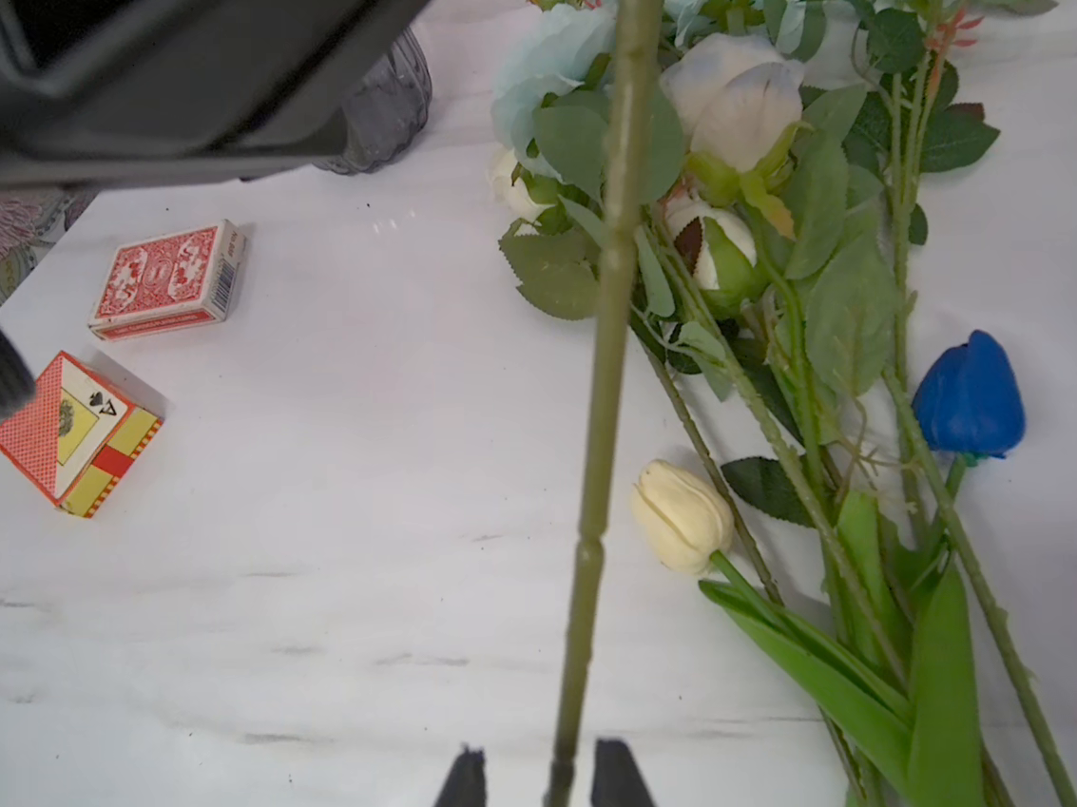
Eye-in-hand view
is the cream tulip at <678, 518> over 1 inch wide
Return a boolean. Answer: true
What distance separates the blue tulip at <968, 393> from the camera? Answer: ~231 millimetres
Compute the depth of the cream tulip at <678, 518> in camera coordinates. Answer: ~243 millimetres
